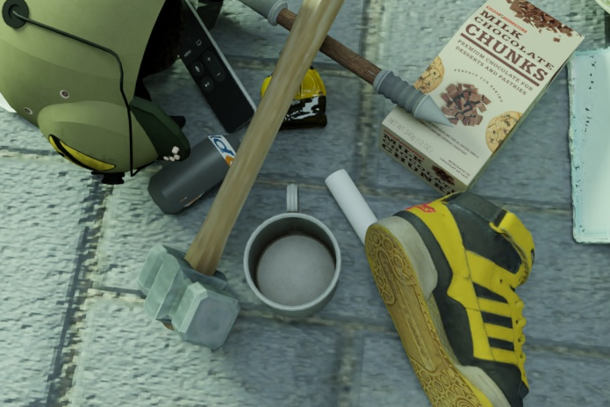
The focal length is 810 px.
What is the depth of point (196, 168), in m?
0.750
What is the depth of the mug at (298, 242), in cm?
72.5
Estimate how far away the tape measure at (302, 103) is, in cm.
80.1
